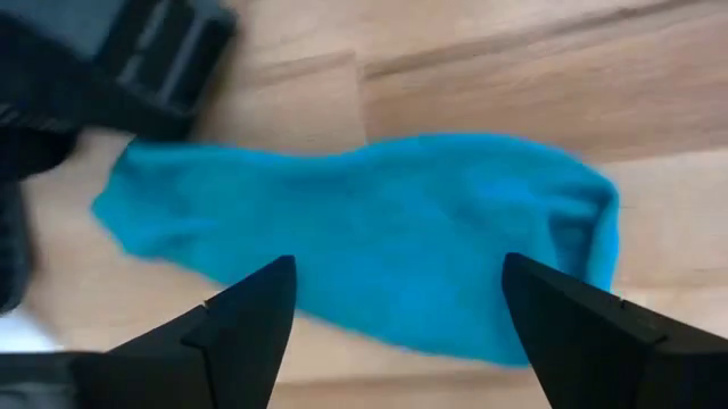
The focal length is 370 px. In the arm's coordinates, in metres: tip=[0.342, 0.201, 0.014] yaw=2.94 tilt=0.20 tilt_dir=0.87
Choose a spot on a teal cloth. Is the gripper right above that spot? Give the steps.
Teal cloth: at (375, 245)
Spot straight below the gripper: (405, 246)
Gap right in the picture ≈ -0.010 m
Gap up in the picture ≈ -0.001 m
Picture right, in the arm's axes = (cos(yaw), sin(yaw)) = (cos(2.94), sin(2.94)) = (-0.980, 0.200)
Picture up, in the arm's axes = (-sin(yaw), cos(yaw)) = (-0.200, -0.980)
Move = gap right × picture right + gap up × picture up = -0.010 × (-0.980, 0.200) + (-0.001) × (-0.200, -0.980) = (0.010, -0.001) m
Goal = tip + move = (0.342, 0.201) + (0.010, -0.001) = (0.352, 0.200) m
Distance to move = √(0.010² + (-0.001)²) = 0.010 m
Lined up (within 0.02 m)? 0.010 < 0.02, so yes
